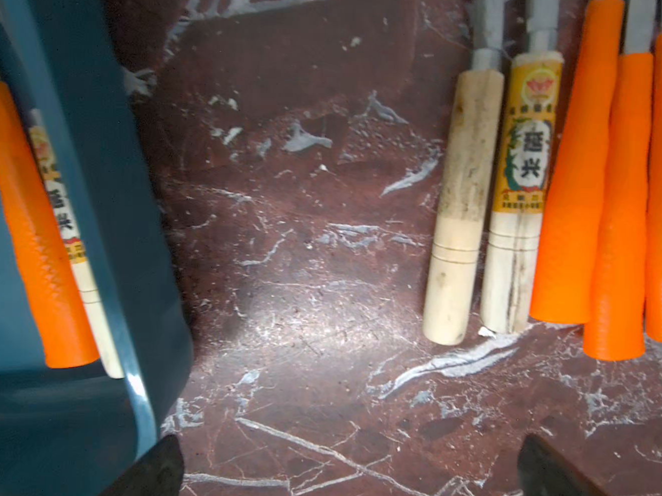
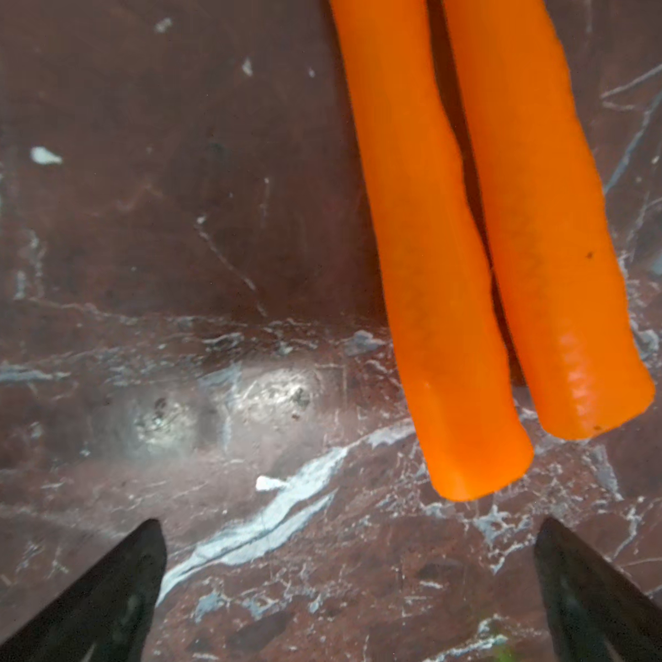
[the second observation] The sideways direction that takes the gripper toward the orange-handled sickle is right.
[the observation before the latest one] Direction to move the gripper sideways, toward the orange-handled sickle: right.
